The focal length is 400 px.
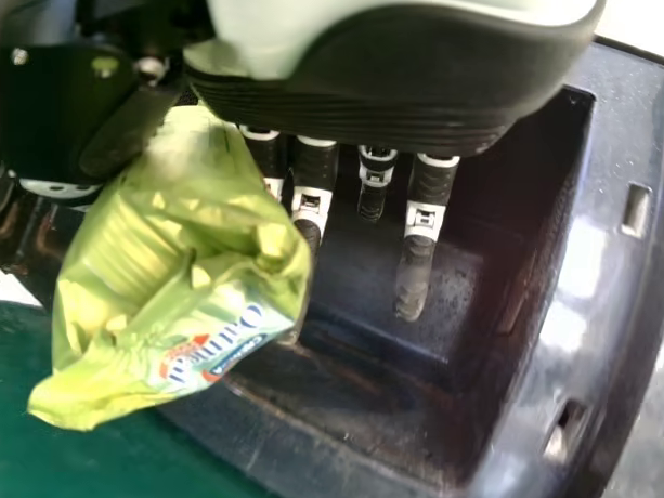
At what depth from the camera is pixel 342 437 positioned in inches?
6.44

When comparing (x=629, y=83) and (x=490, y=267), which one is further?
(x=490, y=267)

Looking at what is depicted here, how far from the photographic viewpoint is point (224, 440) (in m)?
0.17

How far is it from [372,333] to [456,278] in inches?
4.42

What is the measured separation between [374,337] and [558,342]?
315 millimetres

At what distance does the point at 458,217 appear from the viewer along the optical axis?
1.387ft

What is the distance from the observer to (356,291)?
46.5cm

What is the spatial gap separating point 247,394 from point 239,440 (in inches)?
0.84

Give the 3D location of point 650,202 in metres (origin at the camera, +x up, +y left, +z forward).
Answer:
(0.019, -0.130, 0.133)

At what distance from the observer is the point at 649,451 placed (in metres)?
0.09

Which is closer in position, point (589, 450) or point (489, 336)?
point (589, 450)

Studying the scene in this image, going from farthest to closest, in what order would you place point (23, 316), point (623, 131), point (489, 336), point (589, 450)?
point (489, 336), point (23, 316), point (623, 131), point (589, 450)

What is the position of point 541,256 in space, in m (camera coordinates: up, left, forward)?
(-0.004, -0.119, 0.213)

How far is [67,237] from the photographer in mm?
245

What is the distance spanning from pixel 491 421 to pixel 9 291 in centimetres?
30.8

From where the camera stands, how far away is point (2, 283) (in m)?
0.23

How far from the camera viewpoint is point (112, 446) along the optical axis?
0.503 feet

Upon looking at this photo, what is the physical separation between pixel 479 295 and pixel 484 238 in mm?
61

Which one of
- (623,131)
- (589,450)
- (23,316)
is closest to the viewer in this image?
(589,450)

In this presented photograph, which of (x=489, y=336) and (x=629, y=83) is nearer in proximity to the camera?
(x=629, y=83)

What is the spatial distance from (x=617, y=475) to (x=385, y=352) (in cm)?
33.8

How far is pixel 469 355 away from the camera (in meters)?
0.40

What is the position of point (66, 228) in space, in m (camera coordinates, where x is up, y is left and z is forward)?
(0.013, 0.184, 0.247)
